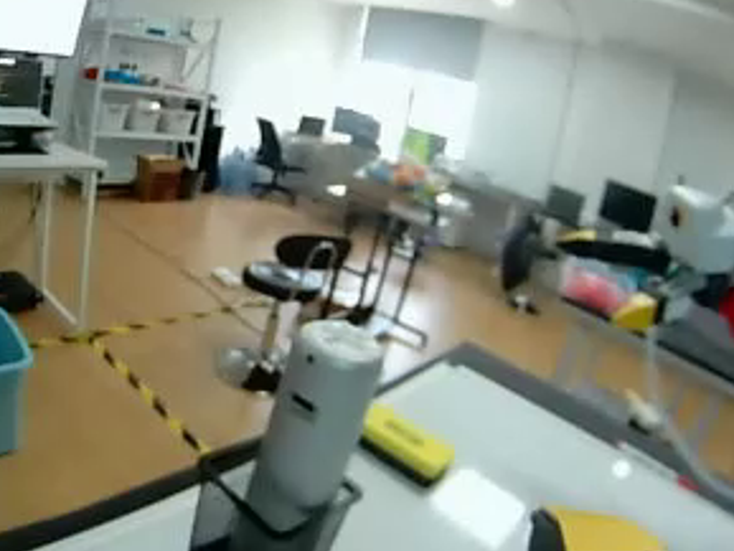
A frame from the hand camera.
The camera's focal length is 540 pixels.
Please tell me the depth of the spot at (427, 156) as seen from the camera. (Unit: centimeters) The distance from the camera to the spot at (427, 156) is 247.4 centimeters.
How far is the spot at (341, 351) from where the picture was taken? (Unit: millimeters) Looking through the camera, the spot at (341, 351) is about 260 millimeters away.
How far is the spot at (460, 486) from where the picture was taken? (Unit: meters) Along the camera's viewing axis, the spot at (460, 486) is 0.514 meters out.
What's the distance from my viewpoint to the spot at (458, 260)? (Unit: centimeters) Measured from the camera, the spot at (458, 260) is 511.0 centimeters away.
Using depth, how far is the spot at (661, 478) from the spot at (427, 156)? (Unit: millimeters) The spot at (661, 478) and the spot at (427, 156) sit about 2020 millimeters from each other.
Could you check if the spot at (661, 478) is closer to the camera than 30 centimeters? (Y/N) N
